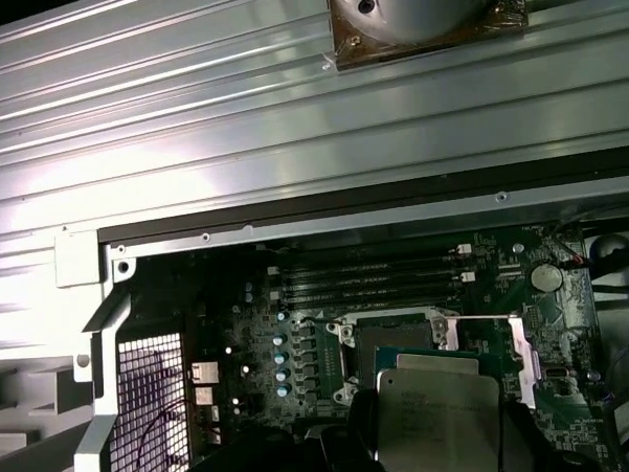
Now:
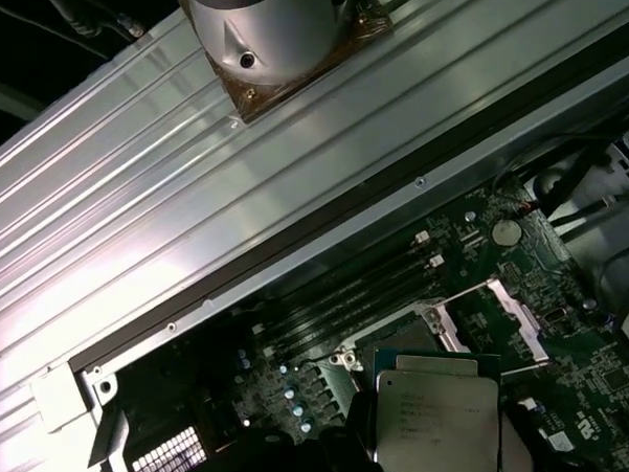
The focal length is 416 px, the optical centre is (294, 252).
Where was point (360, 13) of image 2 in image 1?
[500, 1]
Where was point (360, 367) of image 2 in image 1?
[352, 344]
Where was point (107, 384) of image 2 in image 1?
[125, 265]
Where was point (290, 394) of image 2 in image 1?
[278, 341]
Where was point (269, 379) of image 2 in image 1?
[264, 320]
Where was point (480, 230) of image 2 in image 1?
[522, 266]
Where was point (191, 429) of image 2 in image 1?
[177, 335]
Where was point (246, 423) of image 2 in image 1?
[228, 350]
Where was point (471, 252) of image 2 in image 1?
[503, 282]
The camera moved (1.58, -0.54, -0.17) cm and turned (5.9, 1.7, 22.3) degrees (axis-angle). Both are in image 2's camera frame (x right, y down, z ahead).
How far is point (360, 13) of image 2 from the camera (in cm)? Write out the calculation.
Same point in image 1: (500, 1)
Lens distortion: small
Without the rotation = (500, 1) rotated by (-5.9, -1.7, -22.3) degrees = (379, 6)
Disparity in x = 379 − 360 = 19 px
Pixels from centre = 379 − 294 = 85 px
Depth = (focal length × move right − pixels from centre × move ahead) ÷ disparity = (416 × 1.58 − 85 × (-0.17)) ÷ 19 = (657.28 − (-14.45)) ÷ 19 = 671.73 ÷ 19 = 35.4 cm
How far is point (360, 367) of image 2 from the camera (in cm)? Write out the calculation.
Same point in image 1: (352, 344)
Lens distortion: small
Without the rotation = (352, 344) rotated by (-5.9, -1.7, -22.3) degrees = (381, 361)
Disparity in x = 381 − 360 = 21 px
Pixels from centre = 381 − 294 = 87 px
Depth = (focal length × move right − pixels from centre × move ahead) ÷ disparity = (416 × 1.58 − 87 × (-0.17)) ÷ 21 = (657.28 − (-14.79)) ÷ 21 = 672.07 ÷ 21 = 32.0 cm
